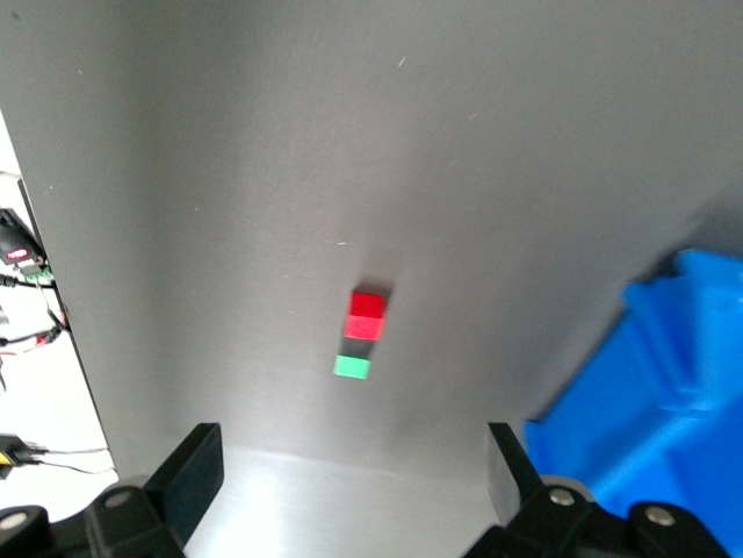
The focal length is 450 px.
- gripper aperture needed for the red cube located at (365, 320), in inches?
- ~1.4in.
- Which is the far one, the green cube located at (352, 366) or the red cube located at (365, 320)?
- The green cube.
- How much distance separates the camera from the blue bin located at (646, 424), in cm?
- ~40.2cm.
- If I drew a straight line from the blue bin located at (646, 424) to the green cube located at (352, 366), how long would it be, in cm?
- ~31.2cm.
